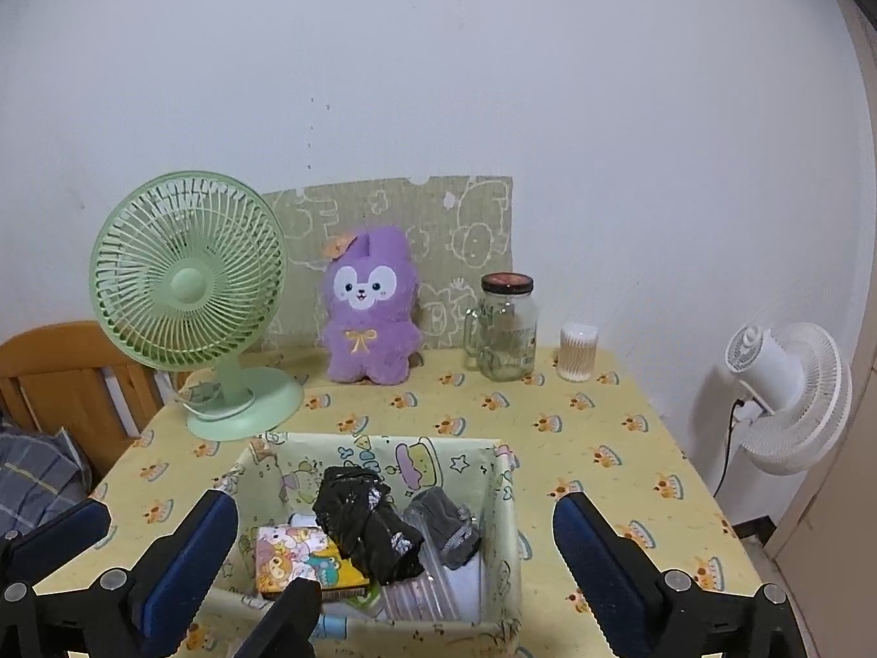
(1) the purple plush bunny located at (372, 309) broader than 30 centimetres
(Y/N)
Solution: N
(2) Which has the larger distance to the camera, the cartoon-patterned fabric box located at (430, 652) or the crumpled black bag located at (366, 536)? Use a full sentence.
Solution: From the camera's viewpoint, the farther of the cartoon-patterned fabric box located at (430, 652) and the crumpled black bag located at (366, 536) is the crumpled black bag.
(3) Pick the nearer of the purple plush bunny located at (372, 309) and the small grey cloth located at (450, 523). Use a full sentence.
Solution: Of the purple plush bunny located at (372, 309) and the small grey cloth located at (450, 523), the camera is closer to the small grey cloth.
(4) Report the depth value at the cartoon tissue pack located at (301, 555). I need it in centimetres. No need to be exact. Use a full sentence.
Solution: Looking through the camera, the cartoon tissue pack located at (301, 555) is about 24 centimetres away.
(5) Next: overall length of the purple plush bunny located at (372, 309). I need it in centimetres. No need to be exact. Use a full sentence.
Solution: The longest measurement of the purple plush bunny located at (372, 309) is around 22 centimetres.
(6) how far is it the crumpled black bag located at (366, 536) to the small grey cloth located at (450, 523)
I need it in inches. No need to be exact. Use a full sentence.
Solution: The distance separating the crumpled black bag located at (366, 536) and the small grey cloth located at (450, 523) is roughly 3 inches.
